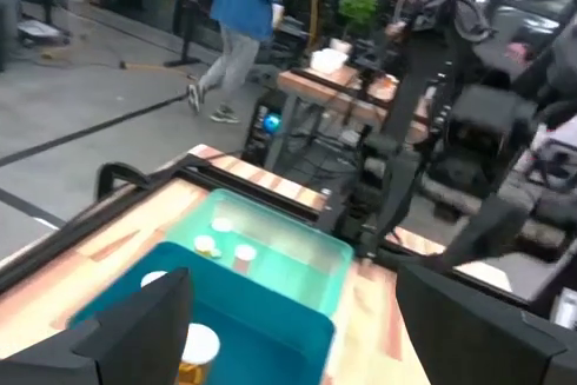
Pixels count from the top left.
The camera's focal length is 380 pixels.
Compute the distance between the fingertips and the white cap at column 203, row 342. Around 31.7 cm to the white cap at column 203, row 342.
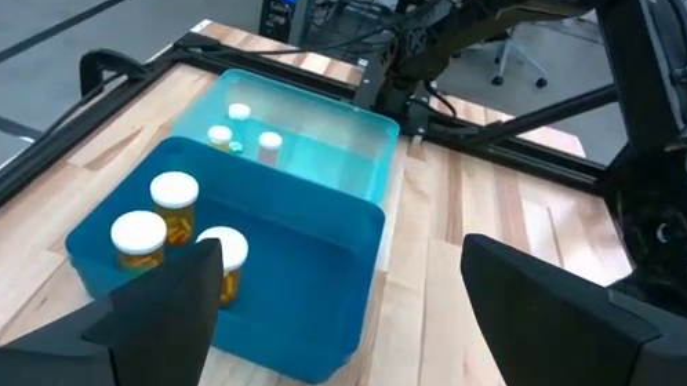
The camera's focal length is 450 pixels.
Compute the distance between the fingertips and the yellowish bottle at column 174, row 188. Around 35.5 cm to the yellowish bottle at column 174, row 188.
